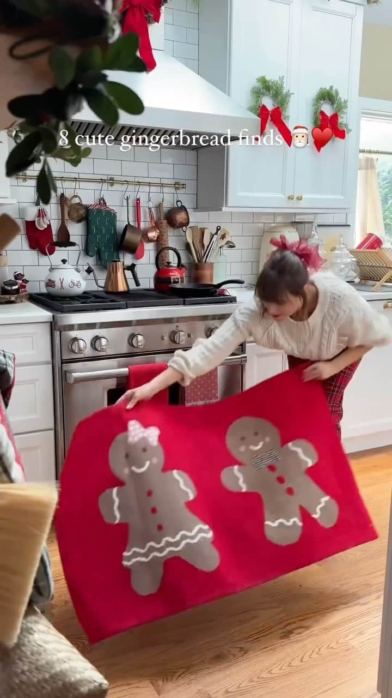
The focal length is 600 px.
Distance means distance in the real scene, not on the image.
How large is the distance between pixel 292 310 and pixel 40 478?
1349 millimetres

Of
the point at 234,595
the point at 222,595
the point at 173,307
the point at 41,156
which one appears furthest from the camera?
the point at 173,307

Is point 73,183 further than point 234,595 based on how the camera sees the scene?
Yes

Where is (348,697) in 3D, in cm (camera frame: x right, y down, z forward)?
(44, 100, 172)

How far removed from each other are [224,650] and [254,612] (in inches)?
9.3

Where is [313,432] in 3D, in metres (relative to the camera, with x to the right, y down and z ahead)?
(0.41, 0.29, 2.10)

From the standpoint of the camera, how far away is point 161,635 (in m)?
2.00

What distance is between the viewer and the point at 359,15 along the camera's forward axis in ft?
10.9

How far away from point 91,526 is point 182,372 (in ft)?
1.89

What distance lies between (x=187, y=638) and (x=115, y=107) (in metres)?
1.95

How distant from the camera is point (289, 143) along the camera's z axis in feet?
10.5

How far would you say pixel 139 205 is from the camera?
322 cm

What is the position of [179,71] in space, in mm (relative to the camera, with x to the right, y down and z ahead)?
(-76, -1316, 2844)

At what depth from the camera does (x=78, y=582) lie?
1.79m

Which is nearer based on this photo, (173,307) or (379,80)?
(173,307)

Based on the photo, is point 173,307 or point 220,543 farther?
point 173,307

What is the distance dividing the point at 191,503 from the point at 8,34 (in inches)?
66.0

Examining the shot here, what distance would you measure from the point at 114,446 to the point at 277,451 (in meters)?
0.58

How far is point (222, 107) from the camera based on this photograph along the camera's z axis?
2.83 m

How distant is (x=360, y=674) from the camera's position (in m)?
1.81

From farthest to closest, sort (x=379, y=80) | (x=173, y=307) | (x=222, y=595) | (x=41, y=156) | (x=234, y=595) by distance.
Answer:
(x=379, y=80), (x=173, y=307), (x=234, y=595), (x=222, y=595), (x=41, y=156)

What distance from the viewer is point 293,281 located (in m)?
1.93

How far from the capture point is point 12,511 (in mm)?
463
